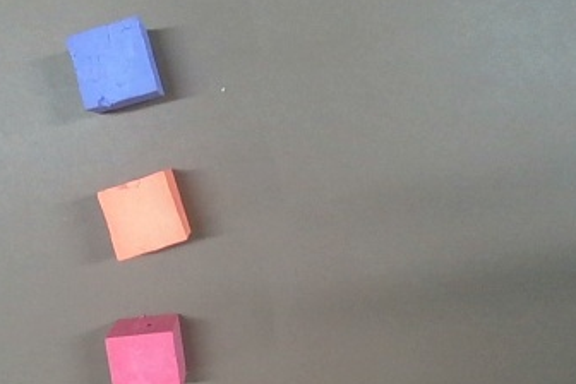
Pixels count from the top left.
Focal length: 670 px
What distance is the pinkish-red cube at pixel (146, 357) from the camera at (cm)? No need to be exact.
Maybe 58 cm.
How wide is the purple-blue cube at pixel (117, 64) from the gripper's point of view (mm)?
The purple-blue cube at pixel (117, 64): about 66 mm.
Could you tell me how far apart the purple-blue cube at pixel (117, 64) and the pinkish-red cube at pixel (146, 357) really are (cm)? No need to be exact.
My estimate is 24 cm.
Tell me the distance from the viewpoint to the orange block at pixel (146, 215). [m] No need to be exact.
It's 0.57 m away.
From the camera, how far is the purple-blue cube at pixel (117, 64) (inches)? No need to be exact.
Depth: 21 in.
